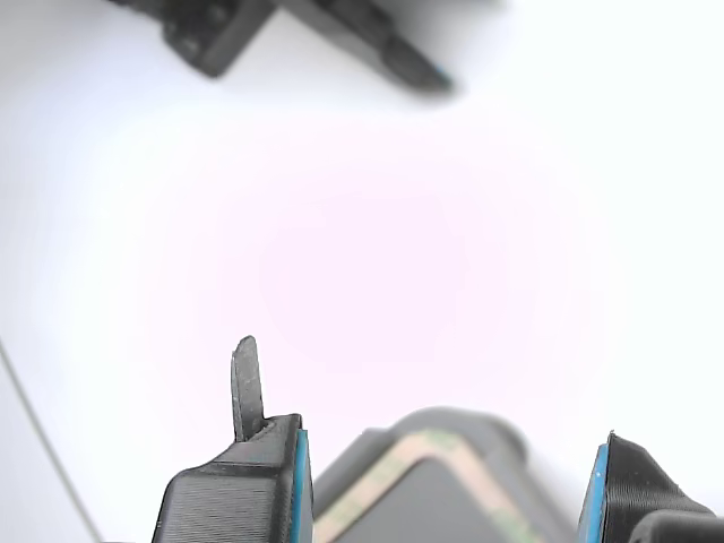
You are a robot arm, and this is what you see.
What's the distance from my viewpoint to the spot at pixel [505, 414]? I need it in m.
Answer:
The spot at pixel [505, 414] sits about 0.362 m away.
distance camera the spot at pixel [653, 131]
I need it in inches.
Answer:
It's roughly 13.8 in from the lens.
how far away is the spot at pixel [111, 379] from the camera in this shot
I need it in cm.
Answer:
It's about 47.1 cm away.
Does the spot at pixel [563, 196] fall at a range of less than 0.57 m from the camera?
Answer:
yep
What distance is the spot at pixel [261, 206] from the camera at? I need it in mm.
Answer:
Close to 441 mm.
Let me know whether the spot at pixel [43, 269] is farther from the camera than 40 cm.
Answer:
yep
